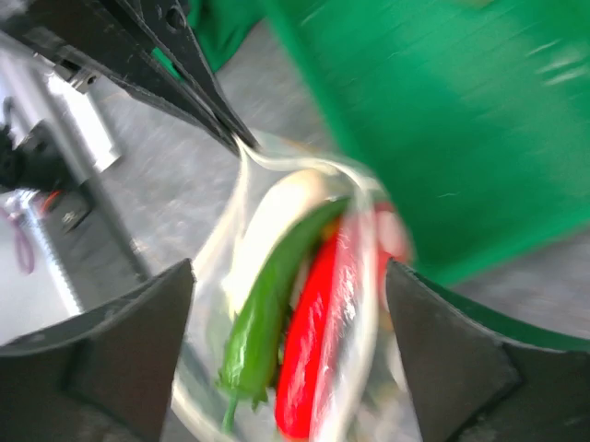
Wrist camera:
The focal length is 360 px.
<question>Estimate the distance from the camera to the surface at (448, 389). Use m. Roughly is fine.</question>
<answer>0.09 m</answer>
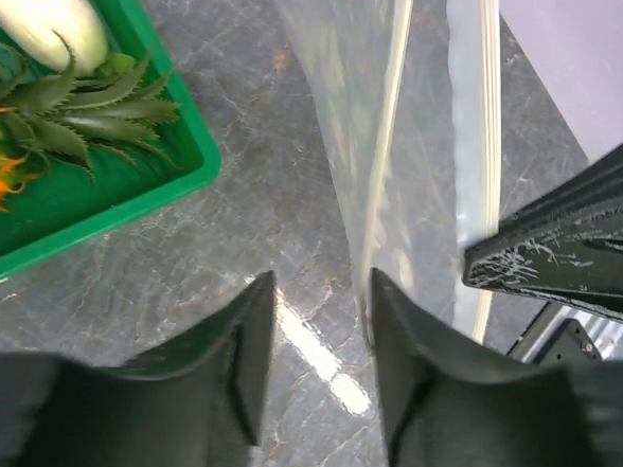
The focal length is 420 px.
<question>Estimate the distance from the camera to the surface at (64, 168). Use m. Roughly is fine.</question>
<answer>0.30 m</answer>
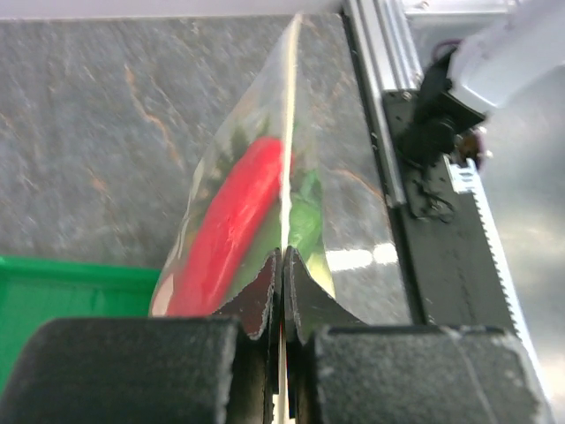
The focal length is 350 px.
<question>Estimate the distance from the camera to the surface at (24, 90). Use m. Roughly is fine.</question>
<answer>0.46 m</answer>
